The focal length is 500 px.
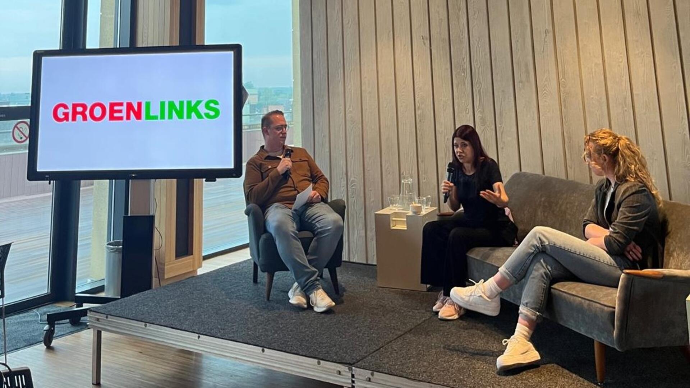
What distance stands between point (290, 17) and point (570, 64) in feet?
12.5

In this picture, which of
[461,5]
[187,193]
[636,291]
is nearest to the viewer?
[636,291]

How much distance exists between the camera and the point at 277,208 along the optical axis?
3.24 m

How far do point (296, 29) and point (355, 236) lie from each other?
3234 millimetres

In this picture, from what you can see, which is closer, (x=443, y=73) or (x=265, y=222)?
(x=265, y=222)

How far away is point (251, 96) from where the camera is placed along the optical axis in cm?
563

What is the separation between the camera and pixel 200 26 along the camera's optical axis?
458 cm

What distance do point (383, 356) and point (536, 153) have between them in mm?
1983

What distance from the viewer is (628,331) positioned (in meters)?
1.88

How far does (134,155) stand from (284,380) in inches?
70.2

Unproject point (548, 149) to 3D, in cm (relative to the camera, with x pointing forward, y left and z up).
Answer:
(343, -140, 30)

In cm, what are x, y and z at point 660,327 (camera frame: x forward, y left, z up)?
(191, -121, -51)

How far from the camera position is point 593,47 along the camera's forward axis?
127 inches

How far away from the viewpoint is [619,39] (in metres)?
3.14

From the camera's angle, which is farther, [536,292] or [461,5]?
[461,5]

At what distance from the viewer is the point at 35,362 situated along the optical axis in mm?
2863

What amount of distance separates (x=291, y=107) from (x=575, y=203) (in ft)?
13.9

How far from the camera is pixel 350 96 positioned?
4.28 m

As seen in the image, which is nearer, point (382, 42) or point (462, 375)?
point (462, 375)

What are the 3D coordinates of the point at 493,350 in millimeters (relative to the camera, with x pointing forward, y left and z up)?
(2303, -690, -726)

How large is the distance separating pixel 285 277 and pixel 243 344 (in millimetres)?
1352

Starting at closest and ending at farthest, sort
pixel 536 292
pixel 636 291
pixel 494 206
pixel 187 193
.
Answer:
1. pixel 636 291
2. pixel 536 292
3. pixel 494 206
4. pixel 187 193

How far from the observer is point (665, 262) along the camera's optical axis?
89.5 inches
